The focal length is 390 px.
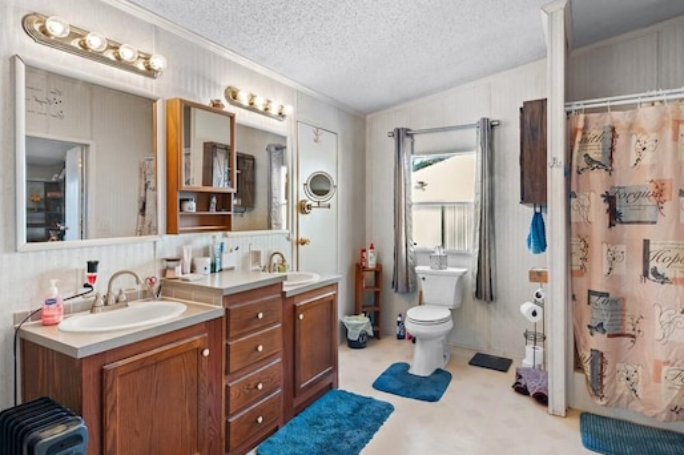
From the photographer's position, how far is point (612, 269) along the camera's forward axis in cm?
244

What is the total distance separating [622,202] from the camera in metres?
2.40

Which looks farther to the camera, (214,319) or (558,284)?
(558,284)

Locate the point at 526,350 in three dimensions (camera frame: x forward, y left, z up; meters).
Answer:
(3.14, -1.48, -0.99)

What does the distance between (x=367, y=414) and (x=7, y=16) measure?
8.93 feet

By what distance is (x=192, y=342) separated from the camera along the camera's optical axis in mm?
1812

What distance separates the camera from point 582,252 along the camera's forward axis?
8.30 feet

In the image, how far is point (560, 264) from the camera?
2507 millimetres

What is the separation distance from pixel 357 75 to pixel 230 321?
2212 millimetres

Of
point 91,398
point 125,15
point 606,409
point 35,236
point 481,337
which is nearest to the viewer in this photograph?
point 91,398

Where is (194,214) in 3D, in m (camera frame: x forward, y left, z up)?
(2.40, 0.90, 0.08)

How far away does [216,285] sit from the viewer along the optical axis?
79.7 inches

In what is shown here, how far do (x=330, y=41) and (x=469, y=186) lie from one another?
6.29 feet

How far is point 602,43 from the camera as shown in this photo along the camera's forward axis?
3.17m

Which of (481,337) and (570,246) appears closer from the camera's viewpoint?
(570,246)

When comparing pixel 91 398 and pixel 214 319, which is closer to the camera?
pixel 91 398

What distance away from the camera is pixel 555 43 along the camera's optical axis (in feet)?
8.06

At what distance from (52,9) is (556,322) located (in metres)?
3.22

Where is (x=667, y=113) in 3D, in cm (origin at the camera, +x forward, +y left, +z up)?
(226, -191, 67)

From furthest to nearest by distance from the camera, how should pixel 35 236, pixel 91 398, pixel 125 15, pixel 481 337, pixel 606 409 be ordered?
pixel 481 337 → pixel 606 409 → pixel 125 15 → pixel 35 236 → pixel 91 398

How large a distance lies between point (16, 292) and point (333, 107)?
2.86 m

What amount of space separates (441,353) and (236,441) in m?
1.84

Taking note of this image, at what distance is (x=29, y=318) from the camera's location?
1.67 metres
